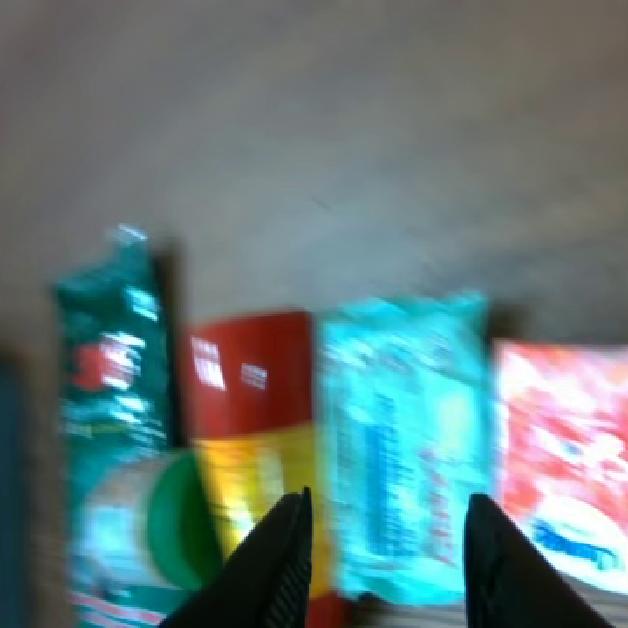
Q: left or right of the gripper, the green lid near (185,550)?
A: left
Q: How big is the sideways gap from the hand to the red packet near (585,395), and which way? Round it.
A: Around 6 cm right.
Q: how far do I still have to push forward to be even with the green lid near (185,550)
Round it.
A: Looks like 10 cm.
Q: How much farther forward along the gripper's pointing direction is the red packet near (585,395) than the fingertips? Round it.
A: About 7 cm, forward only.
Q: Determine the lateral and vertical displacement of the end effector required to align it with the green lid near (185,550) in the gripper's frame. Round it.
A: Move the gripper 9 cm left and 12 cm down.
